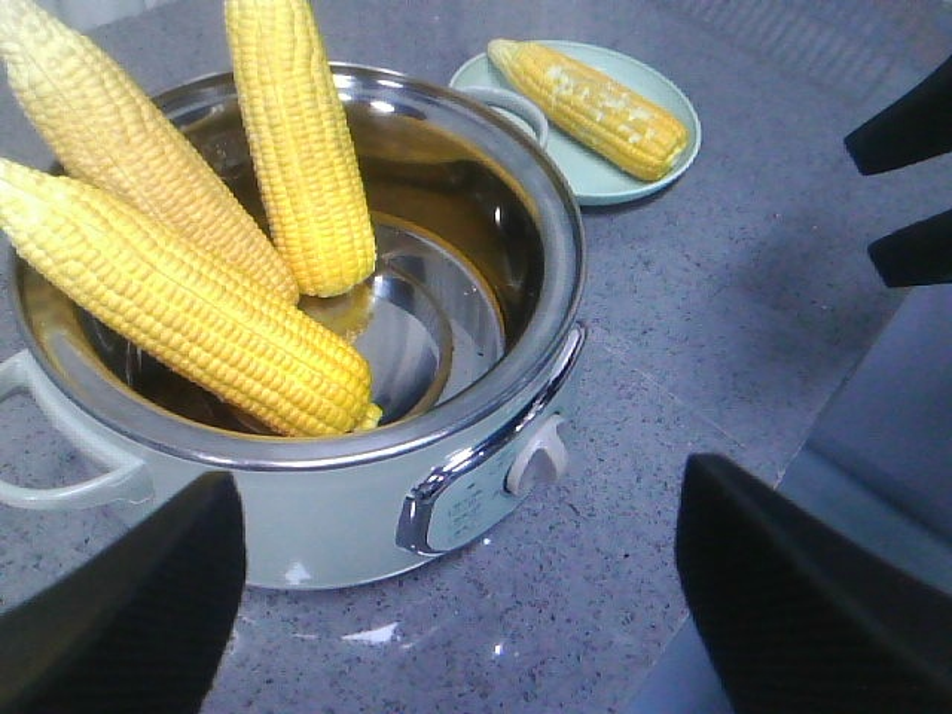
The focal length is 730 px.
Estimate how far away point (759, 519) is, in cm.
9.4
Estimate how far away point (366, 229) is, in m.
0.39
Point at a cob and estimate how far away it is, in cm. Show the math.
Location: (592, 107)
Edges: (566, 131), (600, 72)
Size in the image = sqrt((600 - 566)^2 + (131 - 72)^2) = 68 px
Physical size: about 5.0 cm
Distance from the camera = focal length * physical size / size in the image = 730 * 5.0 / 68 = 53.7 cm
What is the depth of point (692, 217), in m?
0.56
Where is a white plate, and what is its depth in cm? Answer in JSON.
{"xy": [600, 185], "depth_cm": 55.9}
